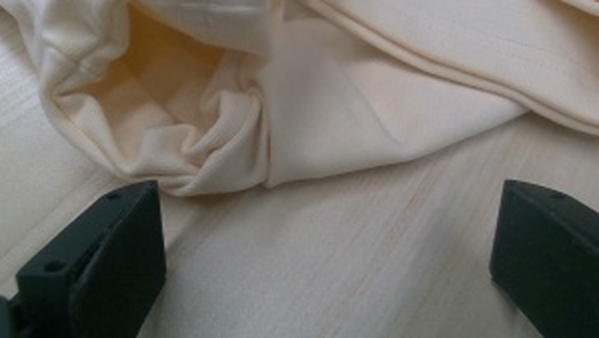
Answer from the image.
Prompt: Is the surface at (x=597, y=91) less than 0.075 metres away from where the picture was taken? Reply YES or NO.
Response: NO

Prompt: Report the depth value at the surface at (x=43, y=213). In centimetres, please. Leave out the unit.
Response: 10.9

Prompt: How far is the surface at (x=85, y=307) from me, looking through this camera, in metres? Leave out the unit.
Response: 0.061

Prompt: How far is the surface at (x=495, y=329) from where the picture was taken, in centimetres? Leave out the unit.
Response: 9.5

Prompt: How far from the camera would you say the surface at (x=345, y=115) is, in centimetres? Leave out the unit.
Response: 11.3

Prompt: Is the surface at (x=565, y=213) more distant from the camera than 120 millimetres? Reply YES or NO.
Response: NO

